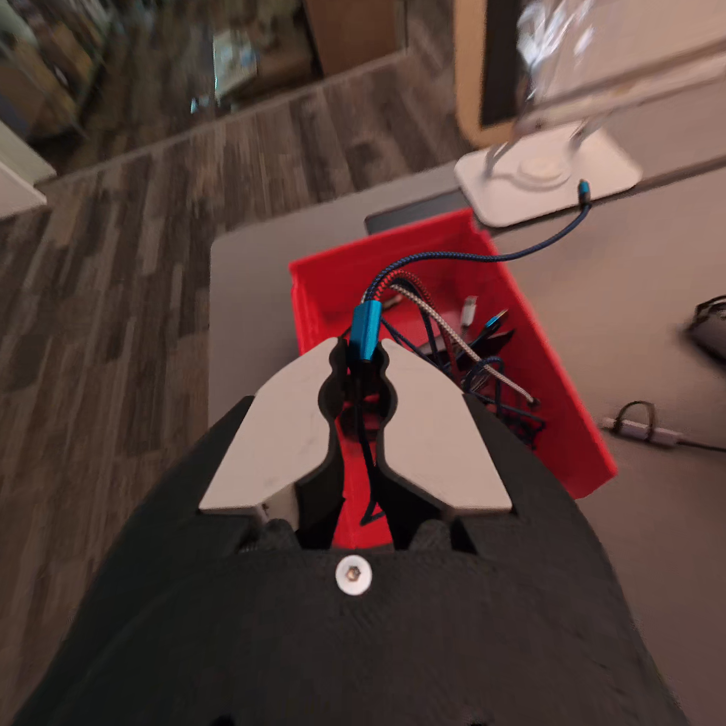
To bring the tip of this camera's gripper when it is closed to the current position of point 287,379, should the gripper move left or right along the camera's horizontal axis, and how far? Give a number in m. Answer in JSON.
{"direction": "left", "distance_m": 0.025}

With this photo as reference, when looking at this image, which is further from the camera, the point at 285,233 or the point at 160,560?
the point at 285,233

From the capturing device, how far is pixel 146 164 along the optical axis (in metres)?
2.17

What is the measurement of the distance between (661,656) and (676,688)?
0.02 meters

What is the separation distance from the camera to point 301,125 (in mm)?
1999

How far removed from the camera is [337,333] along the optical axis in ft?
1.36

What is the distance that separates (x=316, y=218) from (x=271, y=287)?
151 mm

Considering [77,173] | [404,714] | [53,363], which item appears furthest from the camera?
[77,173]

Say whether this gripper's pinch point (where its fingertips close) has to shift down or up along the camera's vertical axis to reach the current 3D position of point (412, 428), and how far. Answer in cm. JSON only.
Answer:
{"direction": "down", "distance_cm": 2.7}

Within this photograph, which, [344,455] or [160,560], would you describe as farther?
[344,455]

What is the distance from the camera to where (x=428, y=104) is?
1.82 meters

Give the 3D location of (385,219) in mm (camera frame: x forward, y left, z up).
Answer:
(491, -36, 231)

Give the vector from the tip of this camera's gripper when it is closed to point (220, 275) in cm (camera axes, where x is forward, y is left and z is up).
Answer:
(36.2, 23.7, 13.7)

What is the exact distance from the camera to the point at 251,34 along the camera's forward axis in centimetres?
231.0

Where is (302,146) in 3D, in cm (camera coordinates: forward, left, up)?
(189.7, 37.8, 135.1)

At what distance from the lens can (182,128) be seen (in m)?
2.30

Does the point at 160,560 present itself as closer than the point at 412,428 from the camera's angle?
Yes

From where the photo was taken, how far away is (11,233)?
2.13 meters

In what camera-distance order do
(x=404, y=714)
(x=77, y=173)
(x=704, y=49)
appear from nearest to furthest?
(x=404, y=714) → (x=704, y=49) → (x=77, y=173)

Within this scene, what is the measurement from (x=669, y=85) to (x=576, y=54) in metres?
0.10

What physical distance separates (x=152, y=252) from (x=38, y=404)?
941mm

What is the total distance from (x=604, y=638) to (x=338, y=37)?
290.0 cm

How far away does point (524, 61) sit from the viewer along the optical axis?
289 mm

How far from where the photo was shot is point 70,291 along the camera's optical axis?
1.74 metres

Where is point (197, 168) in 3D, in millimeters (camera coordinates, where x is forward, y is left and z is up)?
(2027, 1101, 1294)

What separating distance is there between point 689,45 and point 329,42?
2.52 m

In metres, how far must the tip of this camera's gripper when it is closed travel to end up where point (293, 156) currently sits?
2.18
